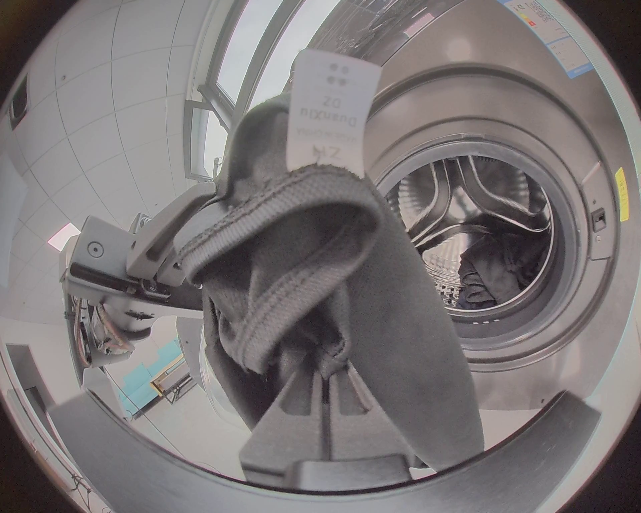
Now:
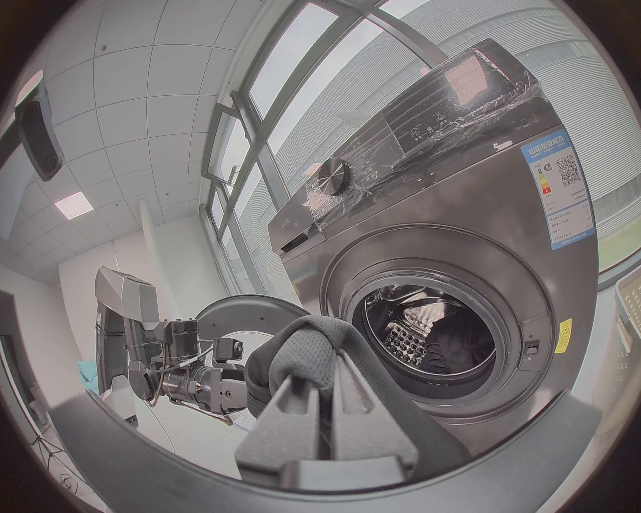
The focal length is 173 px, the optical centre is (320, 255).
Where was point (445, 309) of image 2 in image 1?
[470, 238]
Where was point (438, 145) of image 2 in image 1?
out of view
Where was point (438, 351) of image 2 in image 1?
[478, 281]
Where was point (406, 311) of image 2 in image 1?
[424, 254]
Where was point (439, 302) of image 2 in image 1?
[459, 232]
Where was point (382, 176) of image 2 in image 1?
[360, 39]
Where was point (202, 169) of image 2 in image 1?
[185, 171]
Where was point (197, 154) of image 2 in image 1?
[177, 157]
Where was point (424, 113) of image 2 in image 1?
out of view
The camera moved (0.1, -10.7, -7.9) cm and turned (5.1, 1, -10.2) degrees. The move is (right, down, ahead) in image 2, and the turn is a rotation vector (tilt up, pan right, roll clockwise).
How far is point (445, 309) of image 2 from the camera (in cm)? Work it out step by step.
In image 1: (470, 238)
Lens distortion: too large to triangulate
Depth ≈ 46.2 cm
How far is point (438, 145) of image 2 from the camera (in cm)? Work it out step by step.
In image 1: out of view, so can't triangulate
Depth ≈ 14.3 cm
